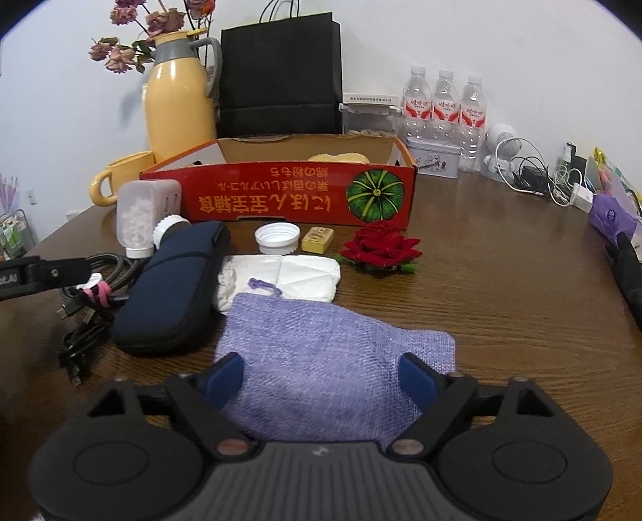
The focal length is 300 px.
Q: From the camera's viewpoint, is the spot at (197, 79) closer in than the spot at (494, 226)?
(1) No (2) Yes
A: 1
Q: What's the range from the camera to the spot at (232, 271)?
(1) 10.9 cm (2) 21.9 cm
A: 2
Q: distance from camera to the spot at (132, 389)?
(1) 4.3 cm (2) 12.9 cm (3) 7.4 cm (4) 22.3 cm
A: 3
